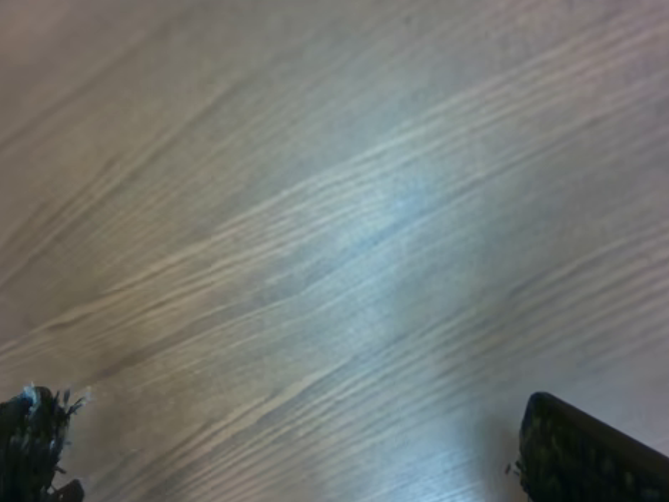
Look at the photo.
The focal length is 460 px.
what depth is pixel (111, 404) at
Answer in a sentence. Its depth is about 18.3in.
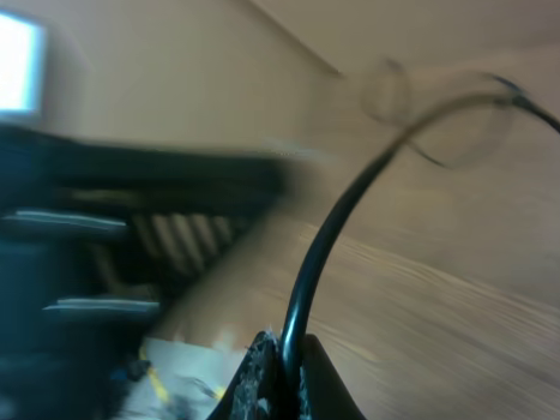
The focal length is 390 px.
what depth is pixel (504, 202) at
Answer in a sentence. Its depth is about 20.8in.
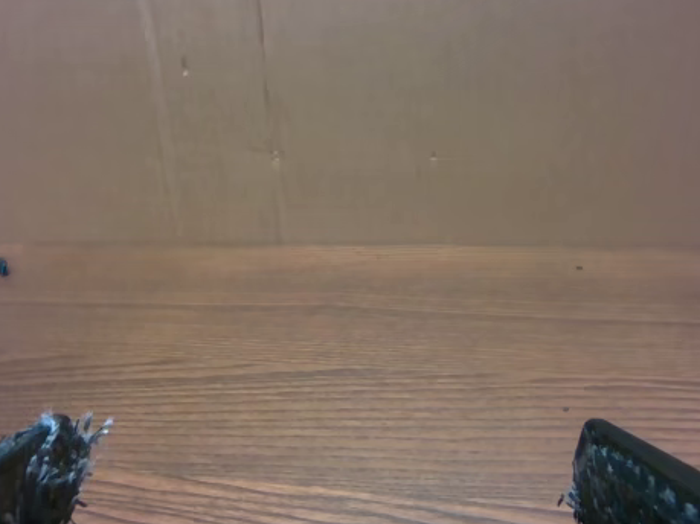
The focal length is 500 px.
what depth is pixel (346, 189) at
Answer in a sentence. Its depth is about 24.3in.
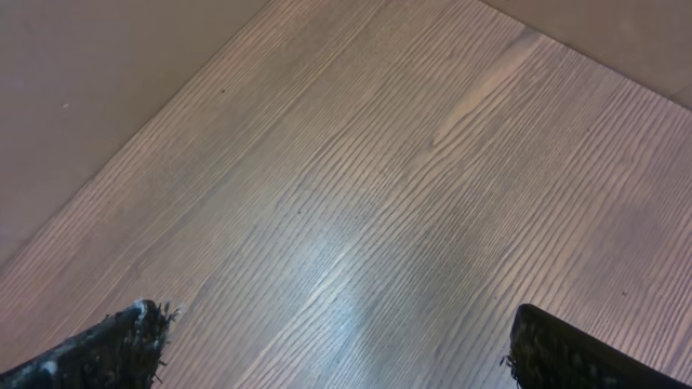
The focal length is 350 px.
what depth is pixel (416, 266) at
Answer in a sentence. Its depth is about 18.1in.
